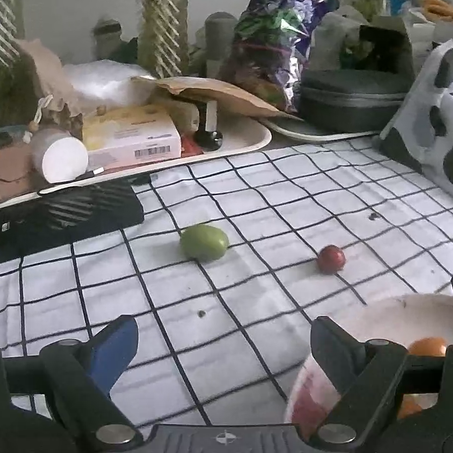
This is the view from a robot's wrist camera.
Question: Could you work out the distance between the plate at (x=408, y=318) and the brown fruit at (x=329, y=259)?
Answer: 8.1 cm.

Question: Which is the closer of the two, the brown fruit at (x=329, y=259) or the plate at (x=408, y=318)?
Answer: The plate.

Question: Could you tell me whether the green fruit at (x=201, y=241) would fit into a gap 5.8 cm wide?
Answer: Yes.

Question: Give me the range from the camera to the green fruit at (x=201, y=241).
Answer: 28.0 cm.

